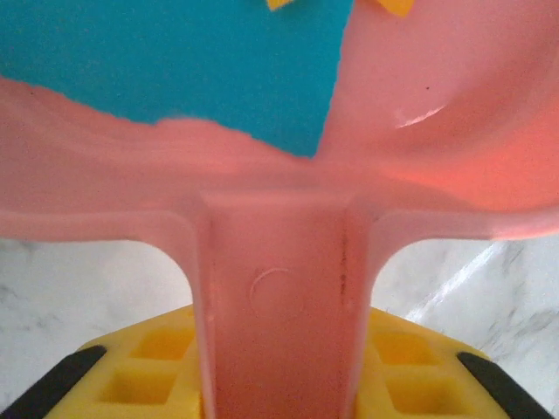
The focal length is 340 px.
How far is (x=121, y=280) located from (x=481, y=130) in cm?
20.1

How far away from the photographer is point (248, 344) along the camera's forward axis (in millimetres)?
55

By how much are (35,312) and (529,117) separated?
0.252m

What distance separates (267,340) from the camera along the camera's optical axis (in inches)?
2.16

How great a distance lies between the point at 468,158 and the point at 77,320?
22.4 centimetres

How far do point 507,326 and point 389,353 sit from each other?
0.201 m

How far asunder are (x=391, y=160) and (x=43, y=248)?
0.698ft

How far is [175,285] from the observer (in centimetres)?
20.7

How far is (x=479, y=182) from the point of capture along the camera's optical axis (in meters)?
0.064

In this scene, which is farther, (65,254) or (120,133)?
(65,254)

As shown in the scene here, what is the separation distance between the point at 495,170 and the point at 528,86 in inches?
0.86

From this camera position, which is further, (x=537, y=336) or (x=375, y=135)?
(x=537, y=336)

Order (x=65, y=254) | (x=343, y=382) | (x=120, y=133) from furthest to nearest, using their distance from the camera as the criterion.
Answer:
1. (x=65, y=254)
2. (x=120, y=133)
3. (x=343, y=382)

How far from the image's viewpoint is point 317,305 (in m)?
0.054

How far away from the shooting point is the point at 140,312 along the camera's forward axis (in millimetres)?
206

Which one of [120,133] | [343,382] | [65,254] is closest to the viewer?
[343,382]

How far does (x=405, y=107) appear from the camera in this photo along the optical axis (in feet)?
0.257

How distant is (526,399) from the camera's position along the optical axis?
53mm

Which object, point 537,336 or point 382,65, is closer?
point 382,65

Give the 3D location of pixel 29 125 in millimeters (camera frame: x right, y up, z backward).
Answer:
(-53, 18, -72)

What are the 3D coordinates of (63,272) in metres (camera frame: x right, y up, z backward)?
(-0.129, -0.039, -0.204)

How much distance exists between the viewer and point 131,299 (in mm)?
206

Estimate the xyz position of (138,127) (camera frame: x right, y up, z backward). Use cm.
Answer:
(-3.2, 1.9, -7.9)
